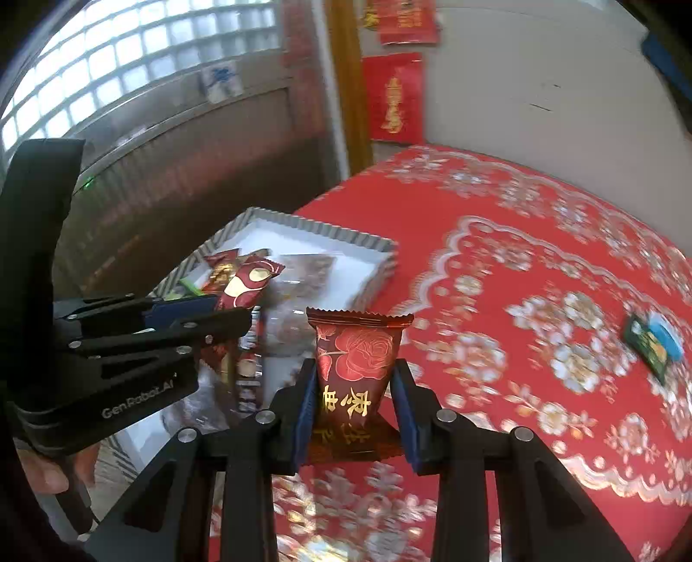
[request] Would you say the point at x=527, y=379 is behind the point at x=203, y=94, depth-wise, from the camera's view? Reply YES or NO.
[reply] NO.
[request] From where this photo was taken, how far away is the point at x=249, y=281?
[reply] 17.0 centimeters.
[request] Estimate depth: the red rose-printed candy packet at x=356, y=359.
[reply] 10.8 centimeters.
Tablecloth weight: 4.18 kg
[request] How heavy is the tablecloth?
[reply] 4.18 kg
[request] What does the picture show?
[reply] A black gripper holds a small wrapped snack over a table with a floral cloth, beside a box of other packets and a second gripper arm.
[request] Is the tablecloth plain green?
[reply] No, it's red with flowers.
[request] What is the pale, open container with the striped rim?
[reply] It is a box holding wrapped snacks.
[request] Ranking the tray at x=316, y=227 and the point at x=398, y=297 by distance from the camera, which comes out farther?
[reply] The tray at x=316, y=227.
